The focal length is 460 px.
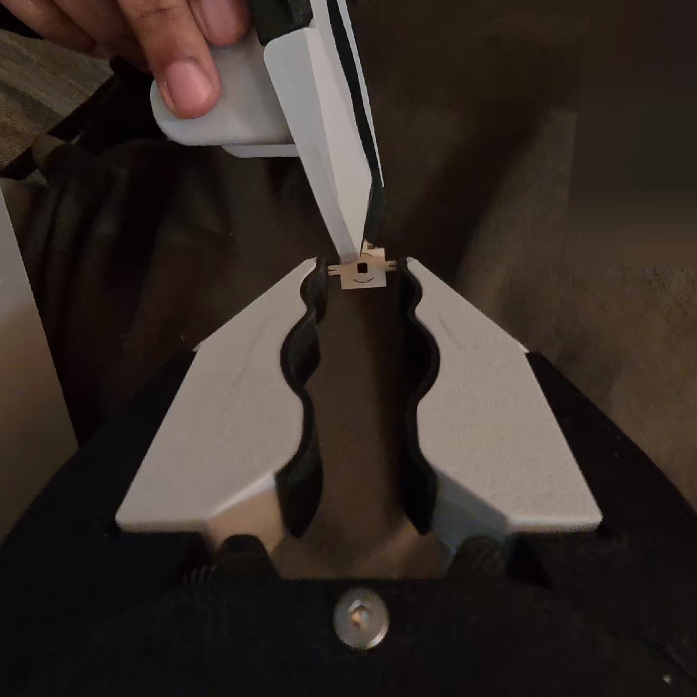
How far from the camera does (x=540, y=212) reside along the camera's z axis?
202mm

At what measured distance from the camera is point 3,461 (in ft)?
0.399

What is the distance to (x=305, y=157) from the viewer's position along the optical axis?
123 millimetres

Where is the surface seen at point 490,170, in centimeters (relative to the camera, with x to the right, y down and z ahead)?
(6.8, -8.6, 20.9)

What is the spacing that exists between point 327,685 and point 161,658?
0.017 meters

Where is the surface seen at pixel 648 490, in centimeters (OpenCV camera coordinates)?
(4.4, 2.0, 6.9)

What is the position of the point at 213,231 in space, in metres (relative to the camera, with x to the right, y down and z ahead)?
(-0.065, -0.059, 0.223)

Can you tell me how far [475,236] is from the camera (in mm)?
207

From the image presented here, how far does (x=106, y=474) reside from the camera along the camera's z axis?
7.3 cm

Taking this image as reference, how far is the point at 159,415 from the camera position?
8.2cm

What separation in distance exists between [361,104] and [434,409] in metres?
0.117

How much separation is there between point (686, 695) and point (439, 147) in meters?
0.221

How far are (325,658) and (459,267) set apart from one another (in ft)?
0.591

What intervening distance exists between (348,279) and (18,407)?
98mm

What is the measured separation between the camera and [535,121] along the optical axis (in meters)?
0.204

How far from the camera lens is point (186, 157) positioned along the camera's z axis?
0.805 feet

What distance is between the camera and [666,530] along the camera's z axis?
64 mm

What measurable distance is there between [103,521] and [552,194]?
0.207 m
